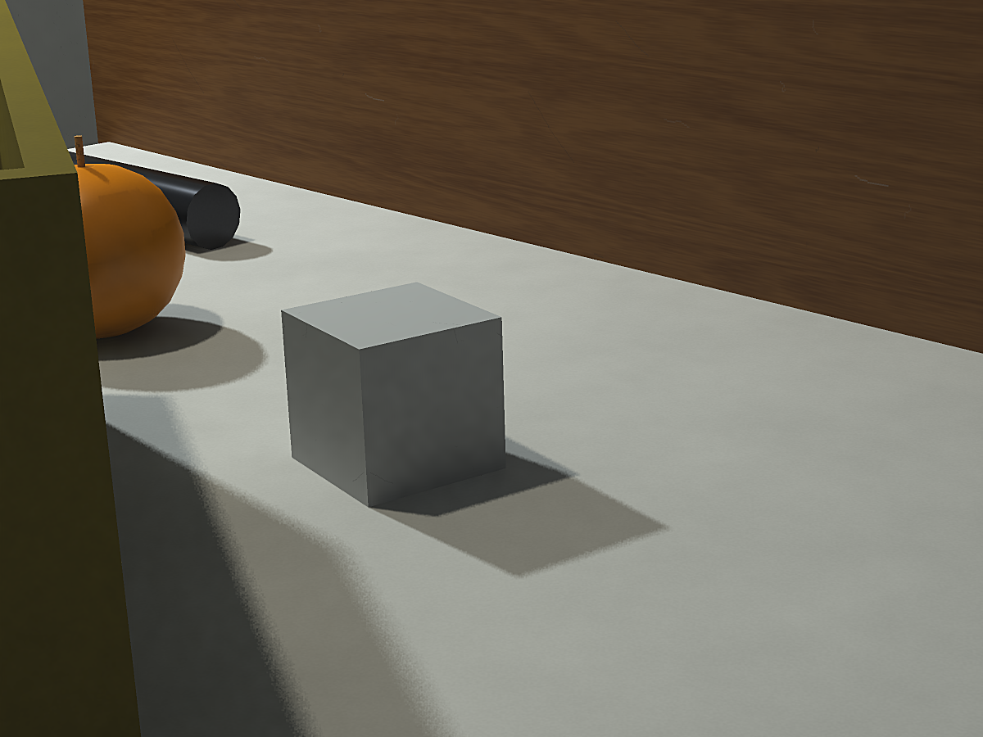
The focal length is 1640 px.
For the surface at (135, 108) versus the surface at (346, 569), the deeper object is the surface at (135, 108).
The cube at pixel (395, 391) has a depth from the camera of 40.9 cm.
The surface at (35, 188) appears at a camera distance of 22.7 cm.
